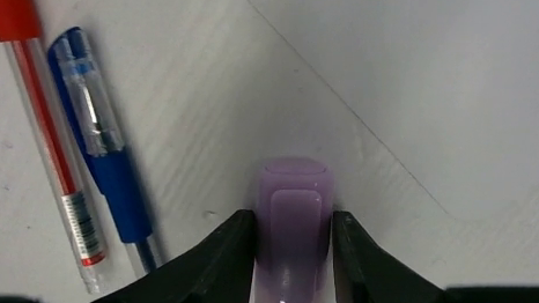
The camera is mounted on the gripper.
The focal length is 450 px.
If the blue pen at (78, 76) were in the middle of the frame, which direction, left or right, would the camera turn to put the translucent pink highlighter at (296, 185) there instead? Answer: right
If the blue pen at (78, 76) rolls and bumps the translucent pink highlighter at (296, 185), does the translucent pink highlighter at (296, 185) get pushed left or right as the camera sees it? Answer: right
